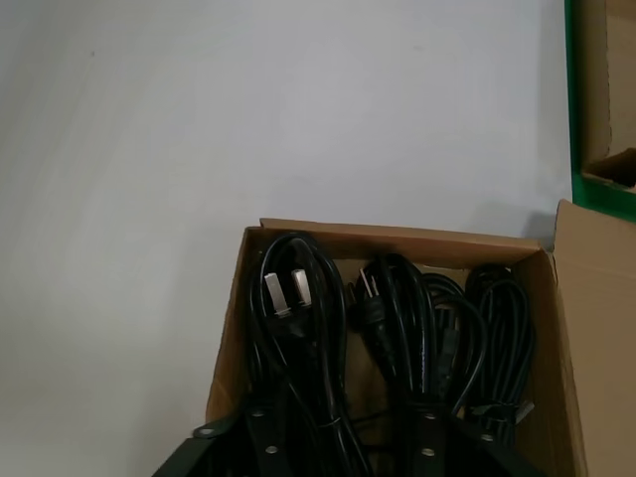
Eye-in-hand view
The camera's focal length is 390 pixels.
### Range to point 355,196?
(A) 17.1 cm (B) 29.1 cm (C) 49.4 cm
(B) 29.1 cm

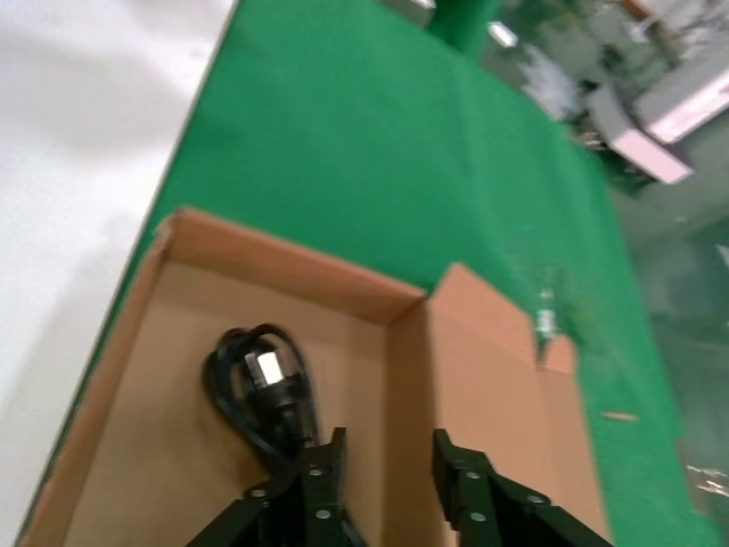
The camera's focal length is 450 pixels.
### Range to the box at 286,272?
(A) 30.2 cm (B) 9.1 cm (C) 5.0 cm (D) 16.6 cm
(A) 30.2 cm

